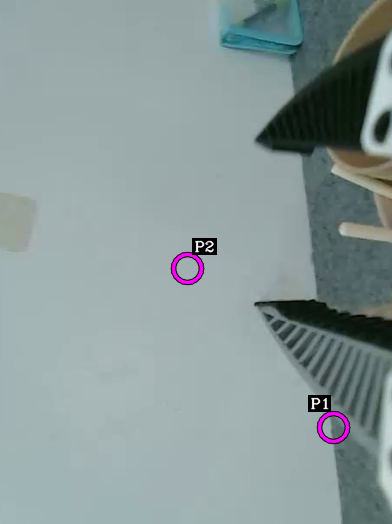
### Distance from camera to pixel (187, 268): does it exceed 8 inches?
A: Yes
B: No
A: Yes

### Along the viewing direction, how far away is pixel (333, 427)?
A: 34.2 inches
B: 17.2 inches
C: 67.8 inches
B: 17.2 inches

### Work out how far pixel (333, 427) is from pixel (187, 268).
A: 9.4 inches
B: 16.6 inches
A: 9.4 inches

